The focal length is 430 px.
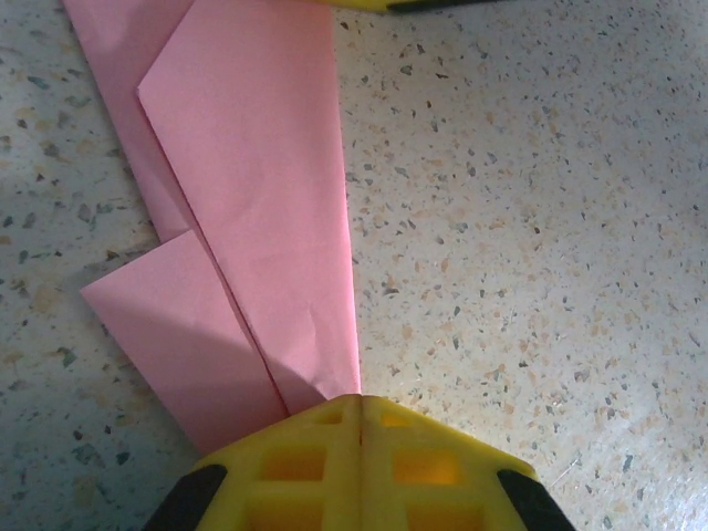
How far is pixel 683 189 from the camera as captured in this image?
0.164m

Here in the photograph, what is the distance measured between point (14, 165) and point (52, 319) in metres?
0.031

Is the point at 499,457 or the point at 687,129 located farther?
the point at 687,129

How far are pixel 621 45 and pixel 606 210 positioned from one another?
76 mm

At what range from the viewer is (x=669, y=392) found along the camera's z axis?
137mm

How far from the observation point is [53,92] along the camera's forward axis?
8.7 centimetres

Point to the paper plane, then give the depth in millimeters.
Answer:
(267, 221), 97 millimeters

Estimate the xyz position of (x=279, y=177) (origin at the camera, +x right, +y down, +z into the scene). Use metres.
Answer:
(-0.017, -0.020, 0.100)

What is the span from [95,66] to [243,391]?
7.6 cm

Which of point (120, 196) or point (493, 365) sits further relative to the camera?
point (493, 365)

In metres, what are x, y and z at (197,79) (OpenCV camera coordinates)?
(-0.036, -0.042, 0.097)

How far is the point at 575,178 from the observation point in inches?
5.59

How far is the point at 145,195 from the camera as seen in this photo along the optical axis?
8.9cm

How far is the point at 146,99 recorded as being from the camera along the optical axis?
0.092 m

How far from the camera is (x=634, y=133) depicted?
0.160 meters

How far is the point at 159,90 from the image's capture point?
3.68 inches

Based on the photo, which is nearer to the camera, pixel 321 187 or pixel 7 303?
pixel 7 303

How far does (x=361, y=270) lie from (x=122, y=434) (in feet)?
0.196
